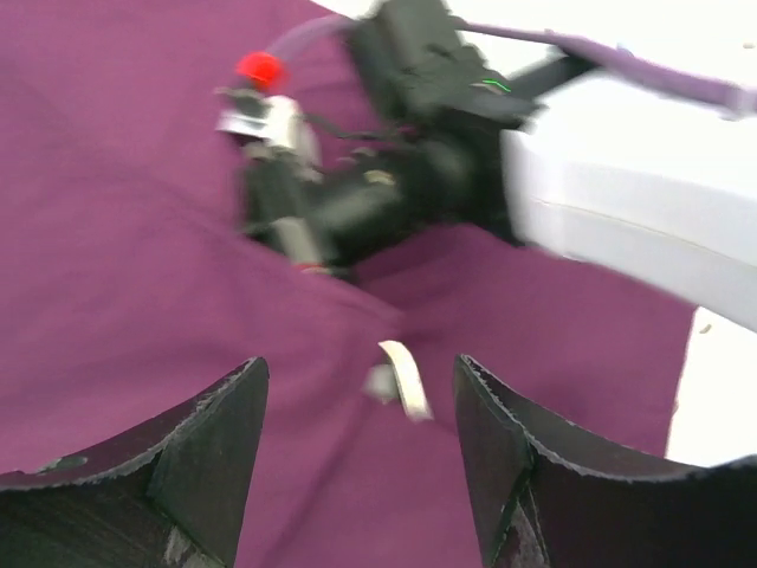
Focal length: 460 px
Operator: The gripper tips — how far from the cloth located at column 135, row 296?
Robot: 21.7 centimetres.
